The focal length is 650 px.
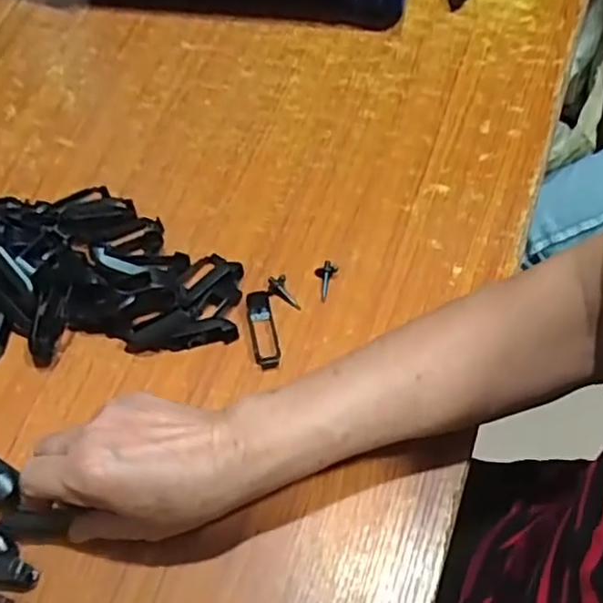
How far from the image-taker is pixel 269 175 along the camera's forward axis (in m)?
0.545

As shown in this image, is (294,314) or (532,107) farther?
(532,107)

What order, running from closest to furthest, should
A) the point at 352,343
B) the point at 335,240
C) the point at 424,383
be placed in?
the point at 424,383 < the point at 352,343 < the point at 335,240

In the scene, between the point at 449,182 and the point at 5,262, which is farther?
the point at 449,182

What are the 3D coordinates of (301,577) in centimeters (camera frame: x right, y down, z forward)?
(0.1, 16.5, 36.5)

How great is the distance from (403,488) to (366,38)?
0.406m

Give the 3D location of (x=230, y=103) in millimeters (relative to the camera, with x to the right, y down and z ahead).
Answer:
(-58, -159, 596)

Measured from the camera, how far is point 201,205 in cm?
53.1

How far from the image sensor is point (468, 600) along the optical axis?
0.449 m

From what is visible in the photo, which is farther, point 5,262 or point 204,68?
point 204,68

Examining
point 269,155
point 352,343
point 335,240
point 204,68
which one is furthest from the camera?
point 204,68

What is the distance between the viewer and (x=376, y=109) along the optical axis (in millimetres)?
578

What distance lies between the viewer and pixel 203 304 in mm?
471

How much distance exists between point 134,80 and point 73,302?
0.239 meters

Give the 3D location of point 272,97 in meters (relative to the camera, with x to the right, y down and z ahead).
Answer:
(-0.022, -0.162, 0.590)

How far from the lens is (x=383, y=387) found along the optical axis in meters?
0.351

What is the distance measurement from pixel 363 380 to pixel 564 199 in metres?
0.482

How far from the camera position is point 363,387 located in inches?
13.89

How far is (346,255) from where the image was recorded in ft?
1.628

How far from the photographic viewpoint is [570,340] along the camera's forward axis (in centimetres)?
34.8

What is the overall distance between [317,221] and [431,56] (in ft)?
0.647

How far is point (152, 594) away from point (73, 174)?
1.131ft

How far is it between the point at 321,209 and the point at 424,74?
16.2cm
